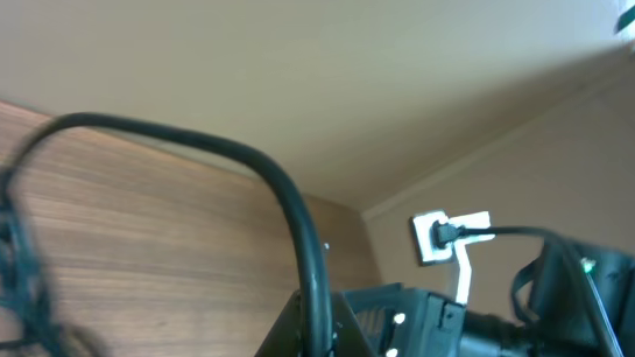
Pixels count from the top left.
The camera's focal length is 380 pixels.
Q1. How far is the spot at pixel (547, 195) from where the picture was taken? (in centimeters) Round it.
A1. 83 centimeters

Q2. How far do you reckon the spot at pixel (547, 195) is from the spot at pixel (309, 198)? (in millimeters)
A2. 546 millimeters

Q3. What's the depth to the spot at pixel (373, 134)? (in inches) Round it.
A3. 32 inches

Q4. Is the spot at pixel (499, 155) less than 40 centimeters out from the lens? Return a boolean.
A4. false

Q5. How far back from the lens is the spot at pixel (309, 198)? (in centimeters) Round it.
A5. 96 centimeters

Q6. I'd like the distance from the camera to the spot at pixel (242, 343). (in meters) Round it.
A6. 0.61 meters

